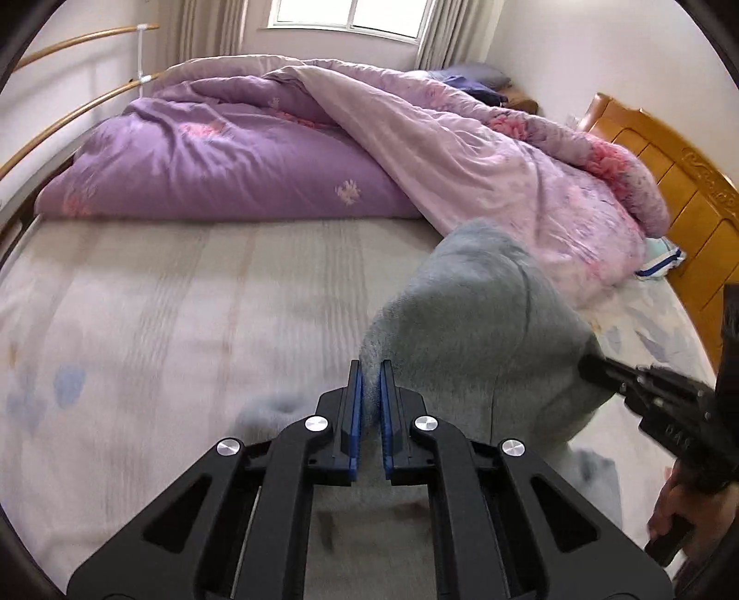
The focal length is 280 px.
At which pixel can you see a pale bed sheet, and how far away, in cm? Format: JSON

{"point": [184, 314], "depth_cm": 25.8}

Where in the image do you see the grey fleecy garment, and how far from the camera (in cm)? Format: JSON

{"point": [480, 323], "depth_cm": 14.7}

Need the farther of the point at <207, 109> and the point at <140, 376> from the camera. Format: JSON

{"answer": "point at <207, 109>"}

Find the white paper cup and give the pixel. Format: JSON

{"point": null}

